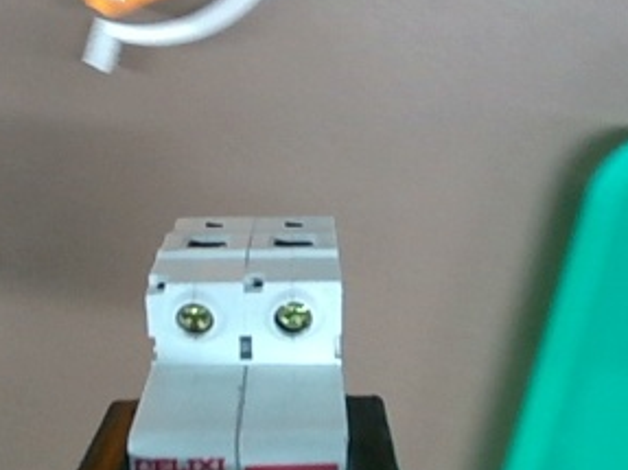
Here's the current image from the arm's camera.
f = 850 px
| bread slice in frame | No. |
| circuit breaker (x, y) | (243, 427) |
